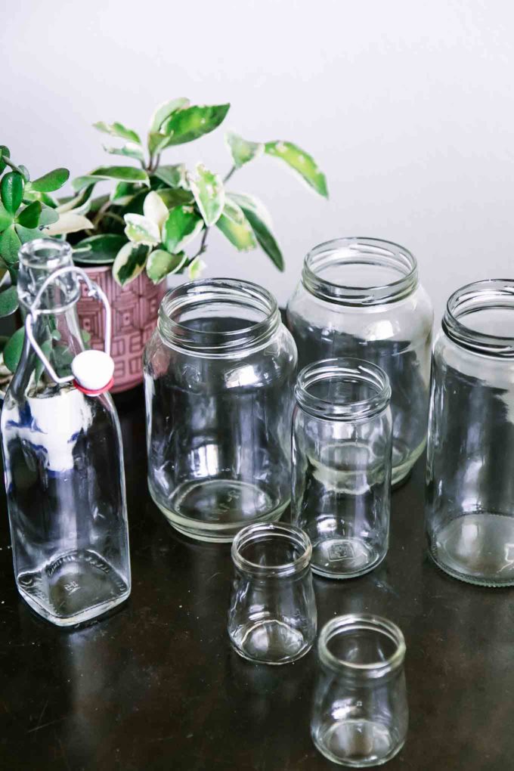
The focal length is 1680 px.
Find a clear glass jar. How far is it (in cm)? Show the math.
Pixel: (221, 408)
Edges: (218, 540), (221, 278)
Size in the image = √((221 − 218)² + (540 − 278)²) = 262 px
Actual size ≈ 16.6 cm
Depth = focal length × actual size ÷ size in the image = 1680 × 16.6 ÷ 262 = 106.4 cm
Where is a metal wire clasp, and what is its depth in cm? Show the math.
Pixel: (38, 311)
Edges: (44, 369), (83, 271)
Size in the image = √((83 − 44)² + (369 − 271)²) = 105 px
Actual size ≈ 5.7 cm
Depth = focal length × actual size ÷ size in the image = 1680 × 5.7 ÷ 105 = 91.2 cm
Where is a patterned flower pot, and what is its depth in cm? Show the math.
Pixel: (124, 320)
Edges: (109, 265), (127, 390)
Size in the image = √((127 − 109)² + (390 − 265)²) = 126 px
Actual size ≈ 8.8 cm
Depth = focal length × actual size ÷ size in the image = 1680 × 8.8 ÷ 126 = 117.3 cm
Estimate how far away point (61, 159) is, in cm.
135.6
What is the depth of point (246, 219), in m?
1.19
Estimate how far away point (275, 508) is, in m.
1.07
